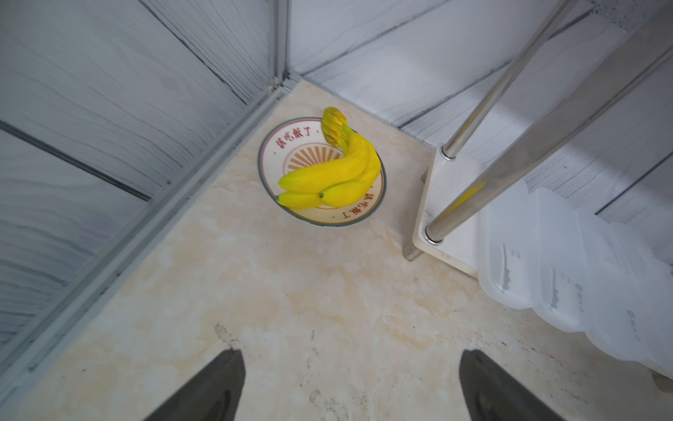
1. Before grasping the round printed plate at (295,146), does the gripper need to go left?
Yep.
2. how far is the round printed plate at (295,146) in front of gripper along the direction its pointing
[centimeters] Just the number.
32.6
